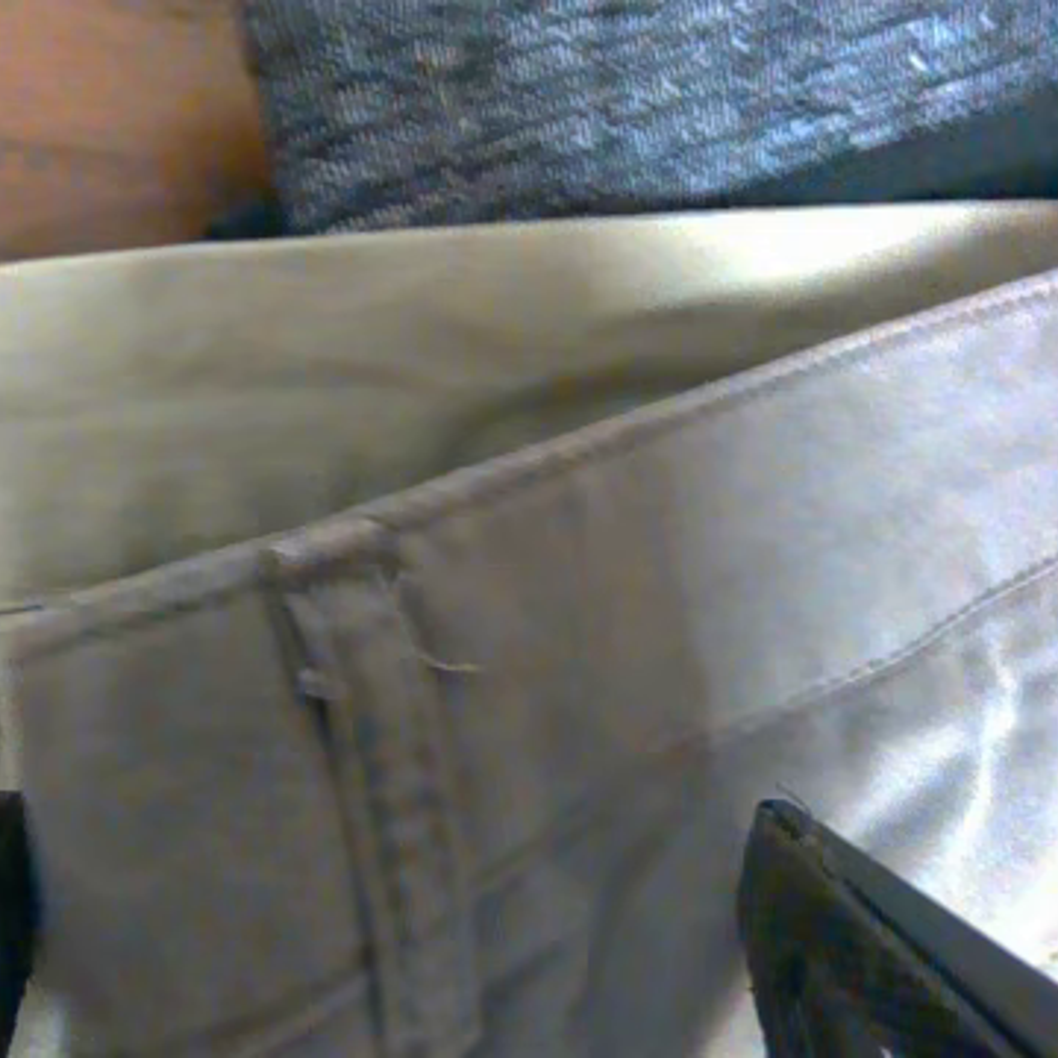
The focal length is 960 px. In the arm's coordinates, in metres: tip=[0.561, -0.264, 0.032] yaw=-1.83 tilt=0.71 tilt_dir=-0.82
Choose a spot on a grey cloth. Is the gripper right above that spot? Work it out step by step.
Grey cloth: at (462, 113)
Where the gripper would land: (389, 875)
Error right in the picture ≈ 0.009 m
Error up in the picture ≈ 0.085 m
Picture right, in the arm's axes = (cos(yaw), sin(yaw)) = (cos(-1.83), sin(-1.83)) = (-0.256, -0.967)
Picture up, in the arm's axes = (-sin(yaw), cos(yaw)) = (0.967, -0.256)
Move = error right * picture right + error up * picture up = 0.009 * (-0.256, -0.967) + 0.085 * (0.967, -0.256) = (0.080, -0.030) m
New position = tip + move = (0.561, -0.264) + (0.080, -0.030) = (0.641, -0.294) m
Distance to move = sqrt(0.080^2 + (-0.030)^2) = 0.085 m
Lined up (within 0.02 m)? 0.085 >= 0.02, so no
